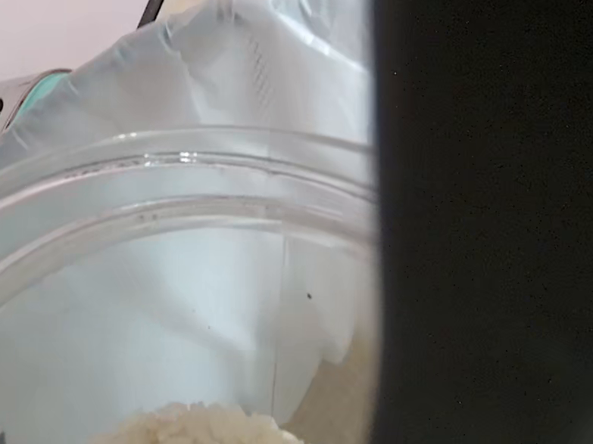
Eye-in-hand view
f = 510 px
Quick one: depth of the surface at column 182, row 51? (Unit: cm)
Looks like 20.4 cm.
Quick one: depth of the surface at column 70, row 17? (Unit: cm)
Looks like 56.4 cm.
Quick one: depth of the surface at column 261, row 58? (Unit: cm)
Looks like 20.6 cm.
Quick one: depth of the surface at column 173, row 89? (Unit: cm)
Looks like 21.1 cm.
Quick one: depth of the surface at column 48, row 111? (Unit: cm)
Looks like 19.7 cm.
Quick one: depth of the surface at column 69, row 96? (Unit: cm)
Looks like 20.0 cm.
